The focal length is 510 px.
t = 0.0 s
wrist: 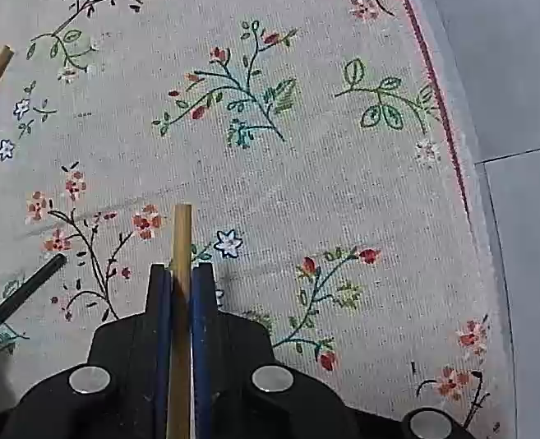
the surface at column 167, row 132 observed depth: 17.2 cm
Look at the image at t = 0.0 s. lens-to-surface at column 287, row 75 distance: 16.6 cm
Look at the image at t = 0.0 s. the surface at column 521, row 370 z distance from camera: 44.0 cm
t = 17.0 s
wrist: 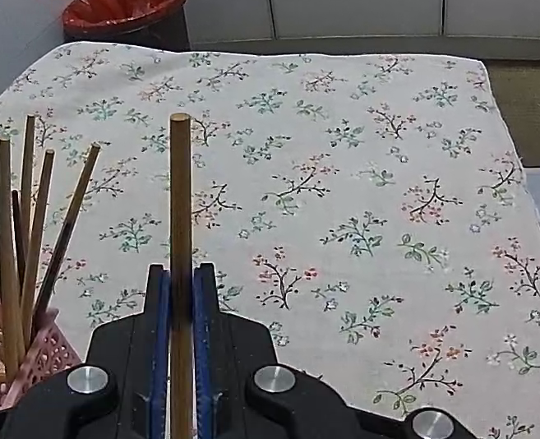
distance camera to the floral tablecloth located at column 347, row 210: 44.5 cm
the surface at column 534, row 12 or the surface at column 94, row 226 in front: the surface at column 94, row 226
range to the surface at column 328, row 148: 50.0 cm
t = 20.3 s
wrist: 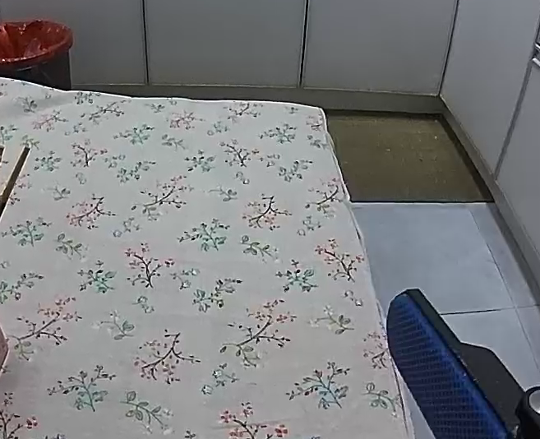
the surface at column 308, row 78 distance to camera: 129.4 cm
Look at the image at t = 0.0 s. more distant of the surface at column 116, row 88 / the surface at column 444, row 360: the surface at column 116, row 88
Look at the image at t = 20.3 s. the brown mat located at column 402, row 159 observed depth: 125.0 cm
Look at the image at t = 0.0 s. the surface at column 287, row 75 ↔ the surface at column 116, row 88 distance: 6.5 cm
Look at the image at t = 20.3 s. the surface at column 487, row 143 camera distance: 109.2 cm
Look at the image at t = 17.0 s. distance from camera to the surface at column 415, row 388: 32.5 cm
